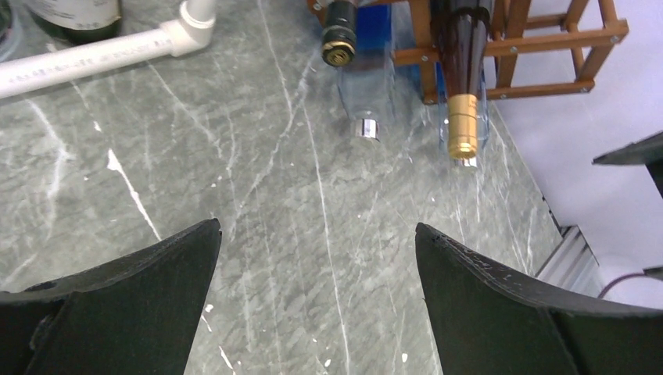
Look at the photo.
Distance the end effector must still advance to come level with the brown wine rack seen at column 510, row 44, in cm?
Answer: 30.9
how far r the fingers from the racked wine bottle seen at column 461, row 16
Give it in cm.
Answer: 33.3
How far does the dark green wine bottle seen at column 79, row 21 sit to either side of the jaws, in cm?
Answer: 20.9 to the left
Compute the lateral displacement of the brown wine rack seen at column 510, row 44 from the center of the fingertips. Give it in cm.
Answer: 21.8 to the right
